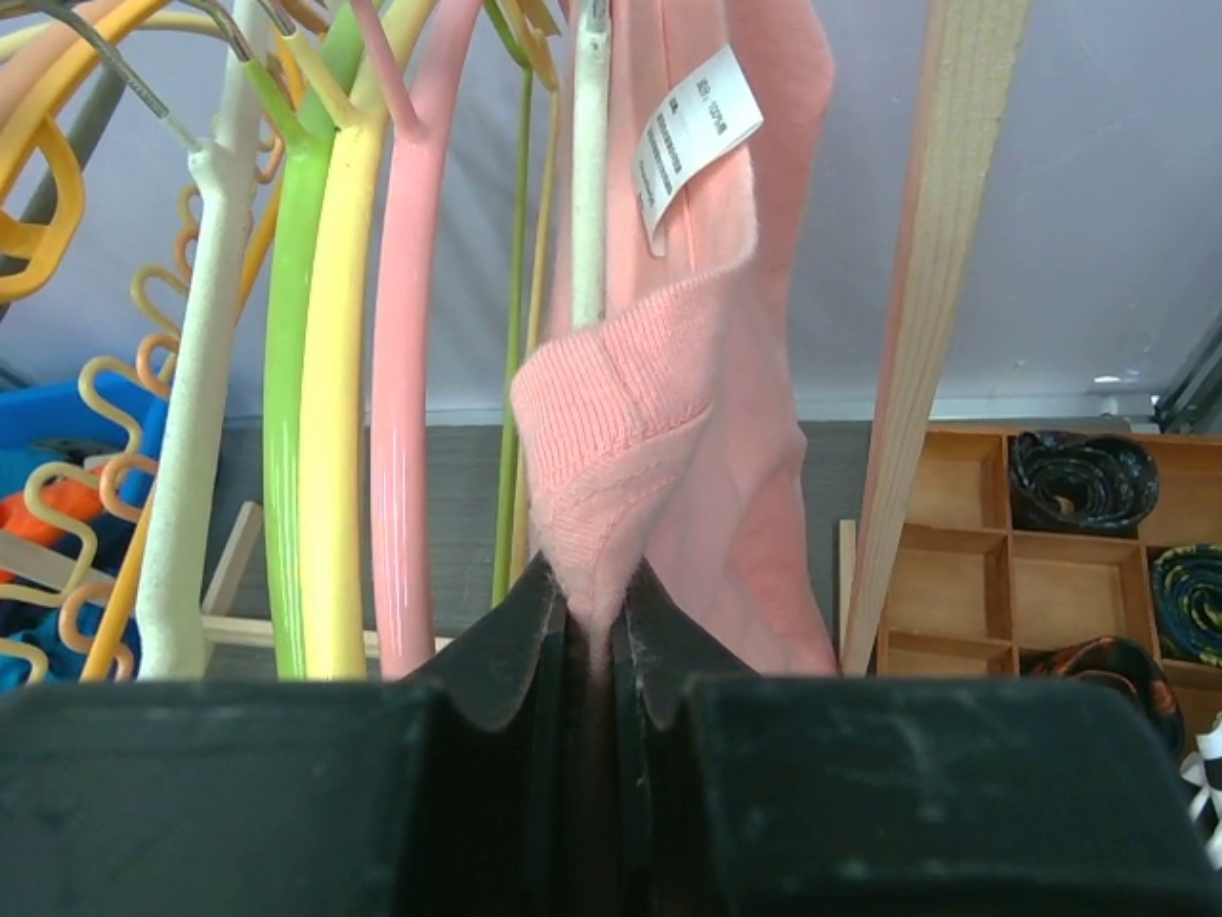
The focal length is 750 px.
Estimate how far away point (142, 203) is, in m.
0.586
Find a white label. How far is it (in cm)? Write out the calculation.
Location: (707, 115)
Endpoints: (640, 207), (742, 73)
Apparent size = sqrt((742 - 640)**2 + (207 - 73)**2) = 168 px
True size ~ 3.1 cm
Depth = focal length * true size / apparent size = 750 * 3.1 / 168 = 13.8 cm
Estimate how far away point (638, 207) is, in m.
0.158
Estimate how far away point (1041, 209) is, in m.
0.489
